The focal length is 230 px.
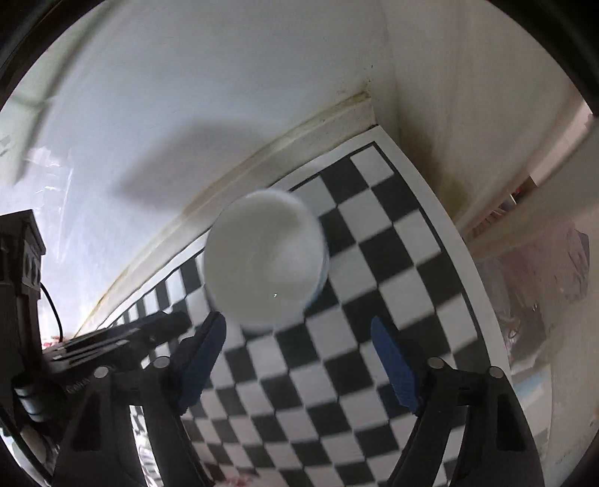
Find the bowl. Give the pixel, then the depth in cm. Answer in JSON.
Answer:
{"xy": [264, 258], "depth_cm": 20.0}

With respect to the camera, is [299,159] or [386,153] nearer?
[386,153]

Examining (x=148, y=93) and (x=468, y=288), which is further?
(x=468, y=288)

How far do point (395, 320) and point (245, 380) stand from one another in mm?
182

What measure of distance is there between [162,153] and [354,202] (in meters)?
0.194

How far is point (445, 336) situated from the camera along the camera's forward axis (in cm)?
17.0

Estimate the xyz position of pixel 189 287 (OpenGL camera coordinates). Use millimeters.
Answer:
(-150, -45, -291)

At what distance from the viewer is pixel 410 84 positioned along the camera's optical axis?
0.158m

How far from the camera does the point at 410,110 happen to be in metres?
0.189

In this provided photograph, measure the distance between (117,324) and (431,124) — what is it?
0.624 metres

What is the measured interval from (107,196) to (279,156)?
0.641ft

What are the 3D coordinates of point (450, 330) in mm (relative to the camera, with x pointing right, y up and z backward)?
(138, -69, -169)

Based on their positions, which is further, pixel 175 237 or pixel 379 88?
pixel 175 237

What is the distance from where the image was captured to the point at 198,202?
255mm

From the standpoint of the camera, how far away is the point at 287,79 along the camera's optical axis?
0.157m

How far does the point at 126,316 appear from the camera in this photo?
356 millimetres

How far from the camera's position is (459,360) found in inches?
6.28

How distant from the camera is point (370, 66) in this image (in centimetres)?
15.8
